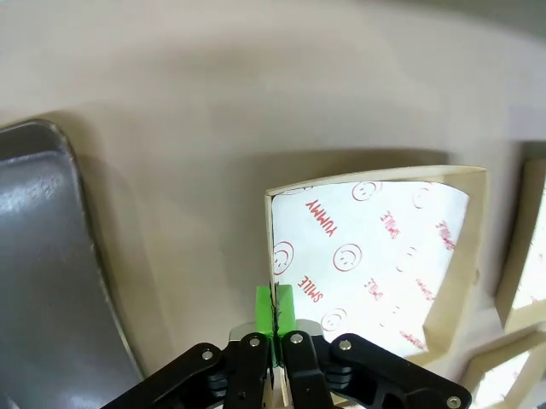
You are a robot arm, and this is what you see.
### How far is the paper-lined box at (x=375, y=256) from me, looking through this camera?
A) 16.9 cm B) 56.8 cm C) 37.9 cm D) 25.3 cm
A)

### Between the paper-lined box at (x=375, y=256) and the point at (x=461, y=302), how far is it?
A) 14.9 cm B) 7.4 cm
B)

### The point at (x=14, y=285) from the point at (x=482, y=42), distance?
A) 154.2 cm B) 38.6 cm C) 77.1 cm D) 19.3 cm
B)

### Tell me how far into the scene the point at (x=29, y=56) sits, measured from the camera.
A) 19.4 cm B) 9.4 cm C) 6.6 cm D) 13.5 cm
D)

